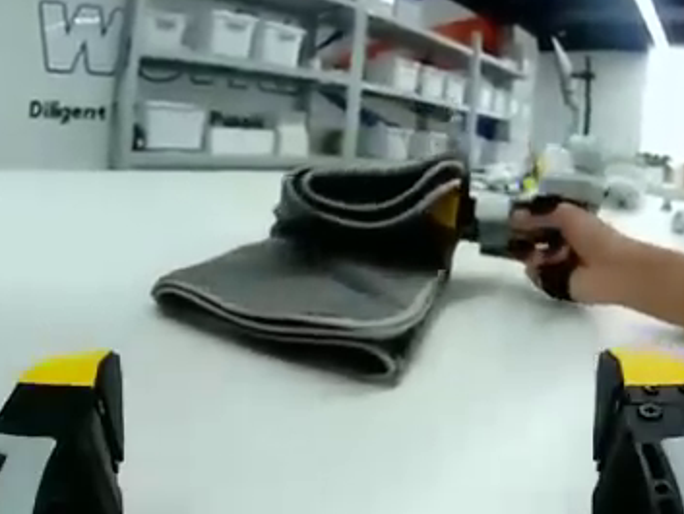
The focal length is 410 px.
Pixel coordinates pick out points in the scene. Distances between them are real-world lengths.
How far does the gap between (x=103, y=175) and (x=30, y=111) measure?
6.065ft

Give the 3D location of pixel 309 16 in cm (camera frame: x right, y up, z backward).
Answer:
(-27.6, 188.9, -284.9)

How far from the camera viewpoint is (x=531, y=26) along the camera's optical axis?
462.5cm

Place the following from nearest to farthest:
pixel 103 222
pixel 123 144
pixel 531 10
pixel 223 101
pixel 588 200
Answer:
pixel 588 200 < pixel 103 222 < pixel 123 144 < pixel 223 101 < pixel 531 10

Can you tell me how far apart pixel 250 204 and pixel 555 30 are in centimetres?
580.6

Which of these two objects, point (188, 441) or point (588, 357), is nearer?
point (188, 441)

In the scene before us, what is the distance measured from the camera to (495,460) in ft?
0.546

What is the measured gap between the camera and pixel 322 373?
9.34 inches

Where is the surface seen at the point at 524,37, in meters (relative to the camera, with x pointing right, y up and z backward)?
(2.454, 2.810, -4.487)

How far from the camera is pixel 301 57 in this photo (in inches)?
118.52

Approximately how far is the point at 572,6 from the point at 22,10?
19.104ft

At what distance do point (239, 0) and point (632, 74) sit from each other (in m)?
5.412

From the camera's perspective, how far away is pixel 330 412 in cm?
20.3

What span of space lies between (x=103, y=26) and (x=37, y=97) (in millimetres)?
643

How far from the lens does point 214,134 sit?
2480 millimetres

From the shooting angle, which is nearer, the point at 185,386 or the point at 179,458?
the point at 179,458

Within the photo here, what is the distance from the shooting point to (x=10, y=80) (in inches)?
68.48

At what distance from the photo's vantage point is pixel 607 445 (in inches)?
3.06

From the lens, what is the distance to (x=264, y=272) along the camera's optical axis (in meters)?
0.299

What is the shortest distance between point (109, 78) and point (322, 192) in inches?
101.66

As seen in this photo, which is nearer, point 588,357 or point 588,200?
point 588,357

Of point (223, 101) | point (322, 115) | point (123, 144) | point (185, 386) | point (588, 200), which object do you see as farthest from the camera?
point (322, 115)

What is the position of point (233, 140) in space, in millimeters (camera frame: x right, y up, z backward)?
(-729, 755, -2585)
